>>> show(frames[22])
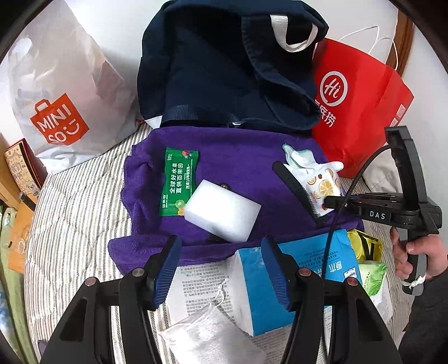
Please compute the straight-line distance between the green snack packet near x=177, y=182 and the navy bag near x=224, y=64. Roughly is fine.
24 cm.
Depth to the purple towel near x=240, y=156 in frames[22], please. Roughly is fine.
30 cm.
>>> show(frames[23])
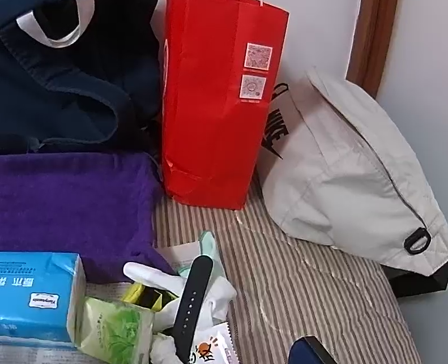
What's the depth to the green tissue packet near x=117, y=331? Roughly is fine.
26 cm.
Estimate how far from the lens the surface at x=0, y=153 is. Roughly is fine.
47 cm.
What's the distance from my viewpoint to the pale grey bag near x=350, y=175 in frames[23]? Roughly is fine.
39 cm.
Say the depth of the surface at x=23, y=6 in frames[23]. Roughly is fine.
35 cm.
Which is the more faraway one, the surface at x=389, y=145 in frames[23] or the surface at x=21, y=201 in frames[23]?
The surface at x=21, y=201 in frames[23].
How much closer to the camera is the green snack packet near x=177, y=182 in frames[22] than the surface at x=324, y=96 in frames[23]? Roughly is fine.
23 cm.
